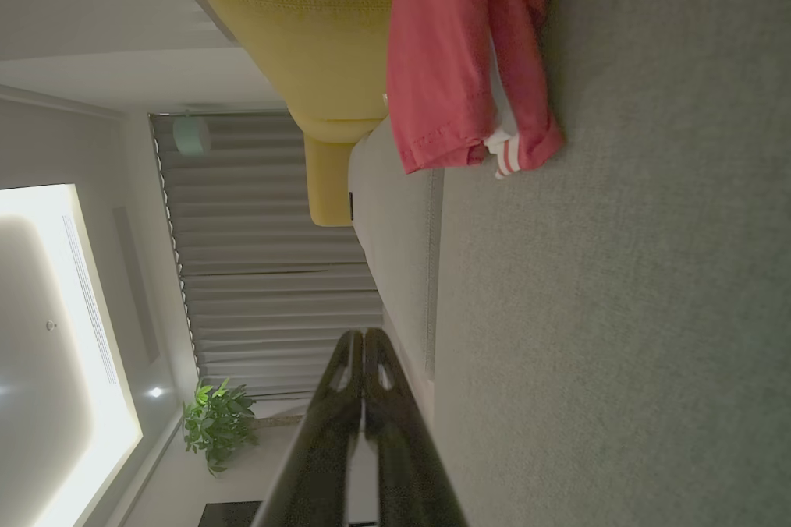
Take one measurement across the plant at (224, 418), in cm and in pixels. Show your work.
Actual size ≈ 72.3 cm
Endpoints: (186, 449), (250, 398)
Size in the image = √((250 − 186)² + (449 − 398)²) = 82 px
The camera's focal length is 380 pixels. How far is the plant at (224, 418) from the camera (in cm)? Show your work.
Distance = focal length × actual size ÷ size in the image = 380 × 72.3 ÷ 82 = 335.0 cm
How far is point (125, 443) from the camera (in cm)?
326.4
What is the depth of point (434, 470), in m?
0.062
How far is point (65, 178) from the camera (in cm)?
270.8
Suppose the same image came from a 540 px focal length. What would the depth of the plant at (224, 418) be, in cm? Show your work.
Distance = focal length × actual size ÷ size in the image = 540 × 72.3 ÷ 82 = 476.1 cm
